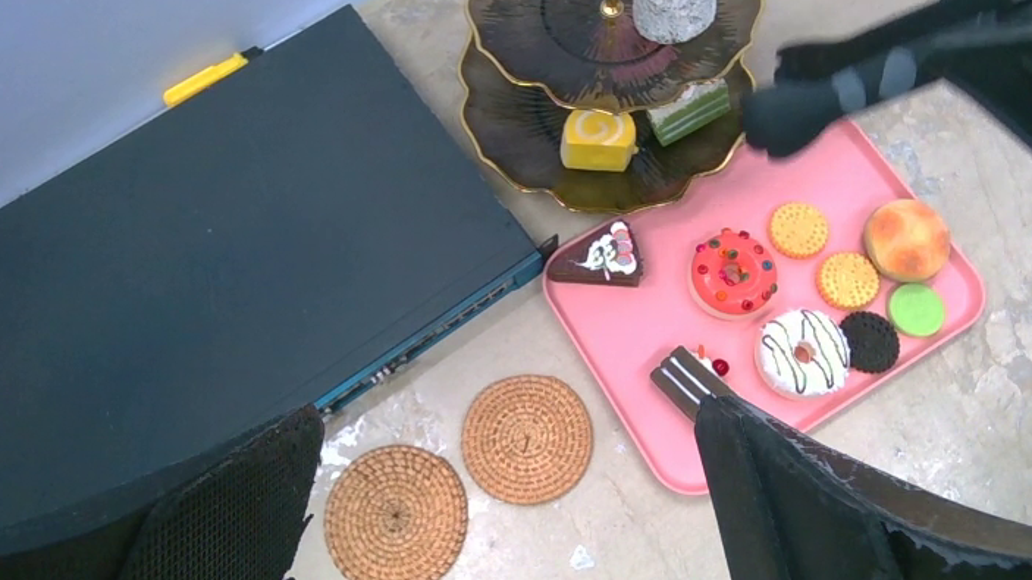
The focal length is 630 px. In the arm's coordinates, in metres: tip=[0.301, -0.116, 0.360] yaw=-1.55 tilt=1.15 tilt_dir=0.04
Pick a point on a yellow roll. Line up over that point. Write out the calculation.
Yellow roll: pixel (599, 137)
Spot straight below the gripper: (558, 479)
Offset right in the image: about 0.033 m
Offset up in the image: about 0.259 m
Image right, in the arm's axes = (cos(yaw), sin(yaw)) = (cos(-1.55), sin(-1.55)) = (0.021, -1.000)
Image up, in the arm's axes = (-sin(yaw), cos(yaw)) = (1.000, 0.021)
Move = offset right * image right + offset up * image up = 0.033 * (0.021, -1.000) + 0.259 * (1.000, 0.021) = (0.260, -0.028) m
Goal = tip + move = (0.301, -0.116) + (0.260, -0.028) = (0.561, -0.144) m
Distance to move = sqrt(0.260^2 + (-0.028)^2) = 0.262 m
Lined up already (within 0.02 m)? 0.262 >= 0.02, so no
